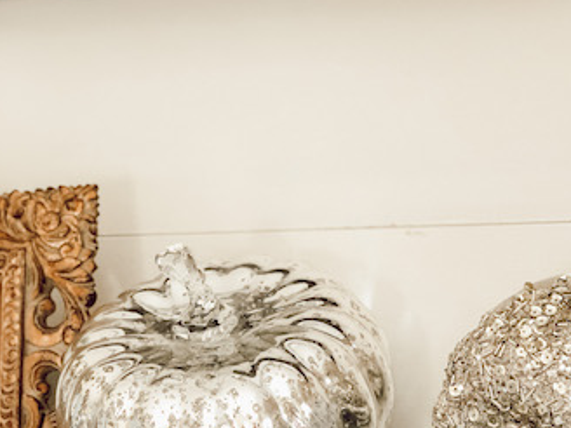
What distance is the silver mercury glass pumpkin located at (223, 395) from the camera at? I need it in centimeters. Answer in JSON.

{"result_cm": 107.1}

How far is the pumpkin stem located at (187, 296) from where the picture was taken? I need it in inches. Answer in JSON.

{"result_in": 44.9}

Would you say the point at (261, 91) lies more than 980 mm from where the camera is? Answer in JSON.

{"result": true}

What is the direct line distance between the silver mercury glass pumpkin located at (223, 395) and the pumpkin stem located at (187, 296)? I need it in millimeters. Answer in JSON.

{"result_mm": 97}

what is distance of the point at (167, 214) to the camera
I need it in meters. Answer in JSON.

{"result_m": 1.316}

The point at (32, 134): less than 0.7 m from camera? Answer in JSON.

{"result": false}

